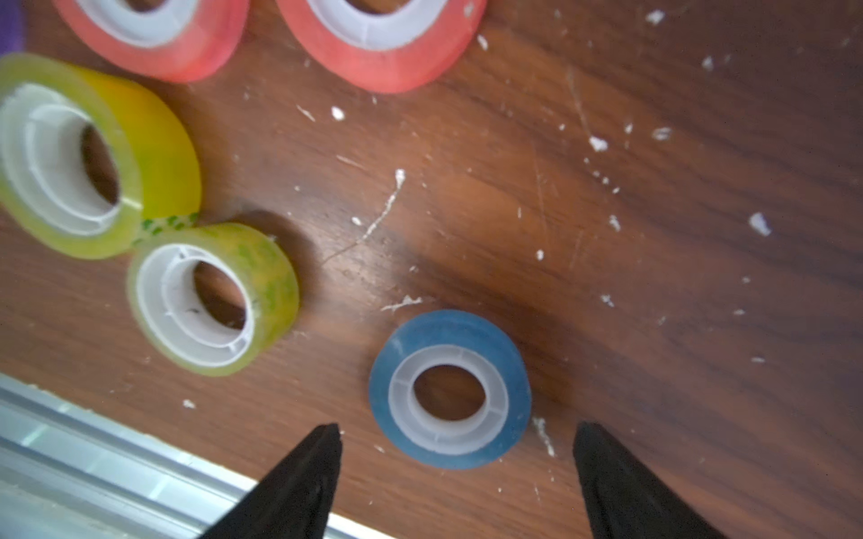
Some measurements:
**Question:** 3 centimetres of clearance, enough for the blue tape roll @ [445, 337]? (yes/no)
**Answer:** no

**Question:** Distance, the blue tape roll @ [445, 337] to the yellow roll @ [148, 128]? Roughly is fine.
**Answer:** 10 centimetres

